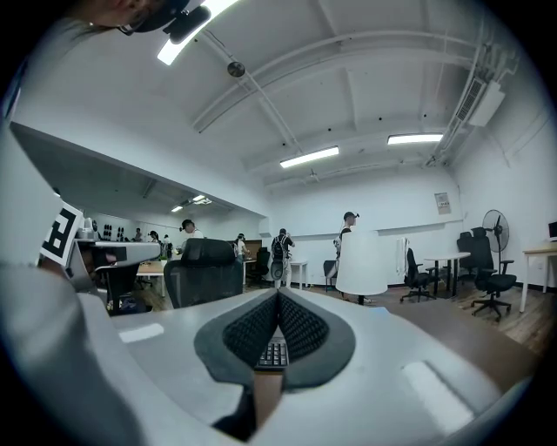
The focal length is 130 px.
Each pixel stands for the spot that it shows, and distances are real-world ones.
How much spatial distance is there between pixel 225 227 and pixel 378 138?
5.975m

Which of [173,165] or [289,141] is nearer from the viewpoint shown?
[173,165]

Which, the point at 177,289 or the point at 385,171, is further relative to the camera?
the point at 385,171

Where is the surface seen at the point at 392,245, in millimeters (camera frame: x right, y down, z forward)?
(2941, 581, 2745)

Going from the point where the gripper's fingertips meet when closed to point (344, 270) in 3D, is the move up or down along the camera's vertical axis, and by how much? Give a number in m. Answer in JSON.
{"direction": "down", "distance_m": 0.088}

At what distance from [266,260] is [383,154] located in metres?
4.505

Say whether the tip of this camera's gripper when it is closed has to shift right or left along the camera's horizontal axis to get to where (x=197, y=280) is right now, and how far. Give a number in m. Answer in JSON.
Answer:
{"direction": "left", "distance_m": 0.482}

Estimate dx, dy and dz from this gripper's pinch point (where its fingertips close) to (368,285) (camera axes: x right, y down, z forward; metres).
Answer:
(0.243, 0.110, 0.178)

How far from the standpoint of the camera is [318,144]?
257.9 cm

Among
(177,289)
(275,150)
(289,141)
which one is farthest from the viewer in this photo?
(275,150)

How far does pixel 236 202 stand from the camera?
3170 millimetres

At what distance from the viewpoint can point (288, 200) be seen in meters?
4.338

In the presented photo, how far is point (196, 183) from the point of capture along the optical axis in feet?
7.306

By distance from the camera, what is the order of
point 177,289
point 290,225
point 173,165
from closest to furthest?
point 177,289 → point 173,165 → point 290,225

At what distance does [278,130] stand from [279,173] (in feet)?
5.175

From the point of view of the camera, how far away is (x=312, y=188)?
3966 millimetres

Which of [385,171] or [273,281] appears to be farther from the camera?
[273,281]

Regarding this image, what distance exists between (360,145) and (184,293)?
3.902m

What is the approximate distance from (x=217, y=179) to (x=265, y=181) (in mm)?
1918

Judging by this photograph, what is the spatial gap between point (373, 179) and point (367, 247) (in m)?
3.901

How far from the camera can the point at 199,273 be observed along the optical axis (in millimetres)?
711

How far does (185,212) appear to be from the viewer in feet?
20.187

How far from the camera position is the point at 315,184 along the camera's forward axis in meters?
3.941

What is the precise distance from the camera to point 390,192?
2855 millimetres

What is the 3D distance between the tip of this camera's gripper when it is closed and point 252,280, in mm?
4620

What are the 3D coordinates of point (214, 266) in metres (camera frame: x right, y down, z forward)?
(-0.423, 0.294, 0.797)

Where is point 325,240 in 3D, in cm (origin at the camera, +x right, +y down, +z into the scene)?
(138.5, 52.7, 367.0)
